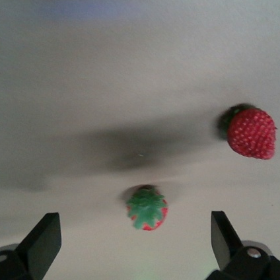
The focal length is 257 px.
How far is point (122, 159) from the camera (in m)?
0.18
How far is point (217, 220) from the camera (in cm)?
13.5
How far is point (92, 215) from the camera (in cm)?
21.5
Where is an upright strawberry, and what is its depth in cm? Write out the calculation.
Location: (146, 207)
Endpoints: (132, 195), (161, 223)
Size in the image = sqrt((161 - 132)^2 + (223 - 195)^2) = 40 px
Physical size: about 3.0 cm
Distance = focal length * physical size / size in the image = 257 * 3.0 / 40 = 19.3 cm
